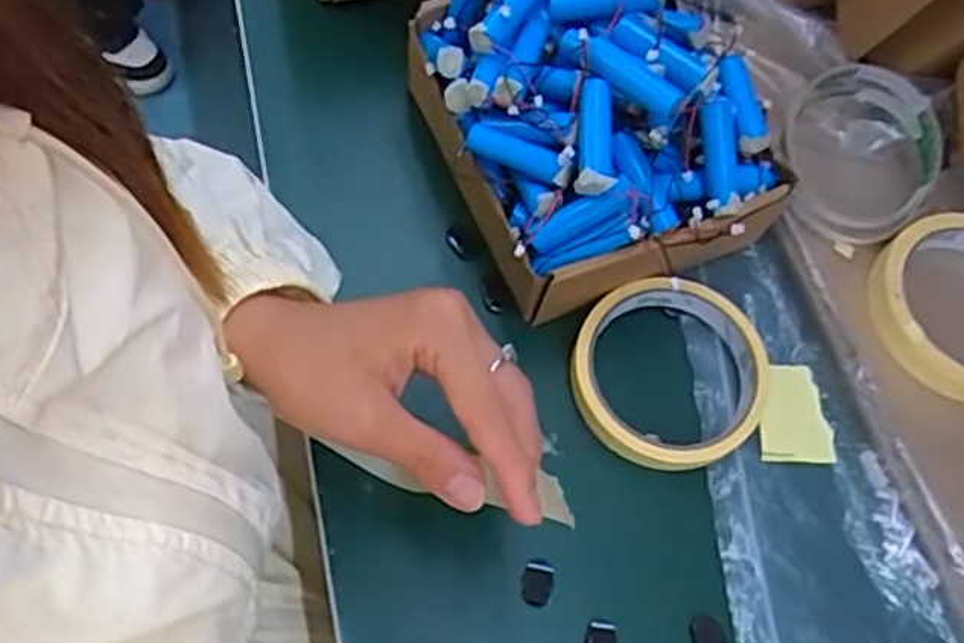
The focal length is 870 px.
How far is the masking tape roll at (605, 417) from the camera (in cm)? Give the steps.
Edge pixels: (569, 374), (769, 374)
Real span ≈ 9.6 cm
Apparent span = 769 - 569 = 200 px
Distance from the camera = focal length * real span / apparent span = 870 * 9.6 / 200 = 41.8 cm
